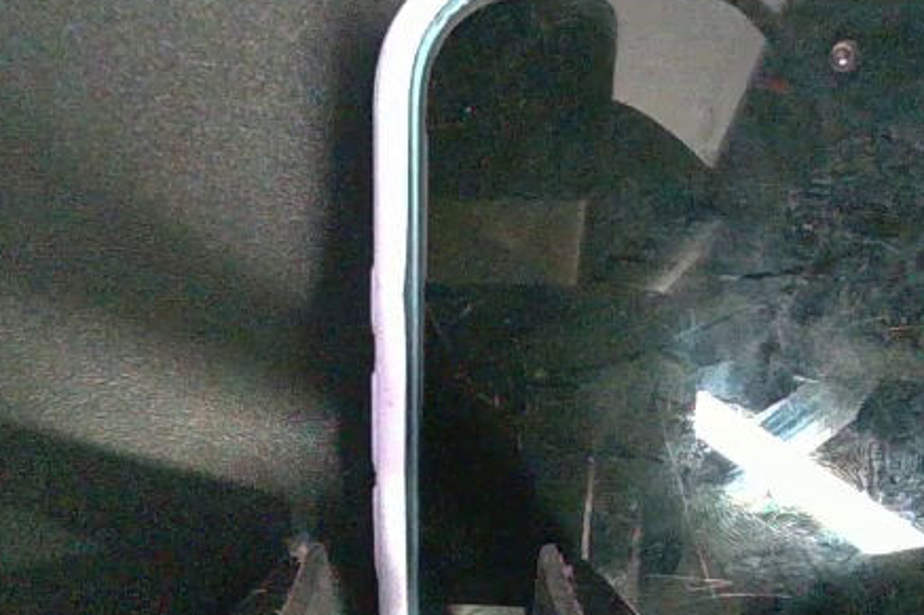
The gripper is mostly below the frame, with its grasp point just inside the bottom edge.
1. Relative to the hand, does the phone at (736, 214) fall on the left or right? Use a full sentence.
Aligning the TCP with the phone at (736, 214) requires a shift to the right.
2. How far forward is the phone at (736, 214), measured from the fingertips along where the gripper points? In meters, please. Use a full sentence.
Along the tool axis, the phone at (736, 214) sits beyond the tool tip by 0.028m.
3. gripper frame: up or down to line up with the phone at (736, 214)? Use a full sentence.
In the gripper frame, pointing straight at the phone at (736, 214) requires the gripper to move up.
